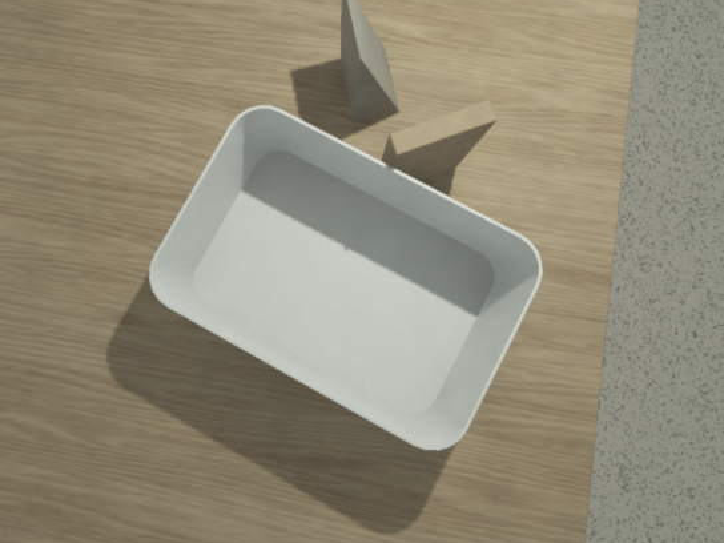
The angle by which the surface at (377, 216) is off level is 0 degrees.
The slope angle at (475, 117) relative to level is 1 degree.
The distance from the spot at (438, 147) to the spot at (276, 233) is 8 inches.
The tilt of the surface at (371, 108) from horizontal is 90 degrees.
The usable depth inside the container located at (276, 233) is 5 inches.
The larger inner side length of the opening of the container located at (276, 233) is 12 inches.
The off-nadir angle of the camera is 5 degrees.
